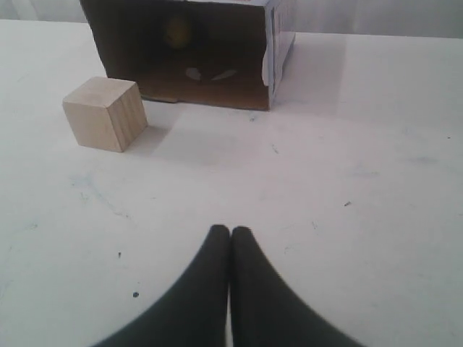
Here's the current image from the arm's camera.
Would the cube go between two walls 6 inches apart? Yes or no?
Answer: Yes
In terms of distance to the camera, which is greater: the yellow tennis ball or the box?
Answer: The yellow tennis ball
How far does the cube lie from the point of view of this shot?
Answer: Around 14.9 inches
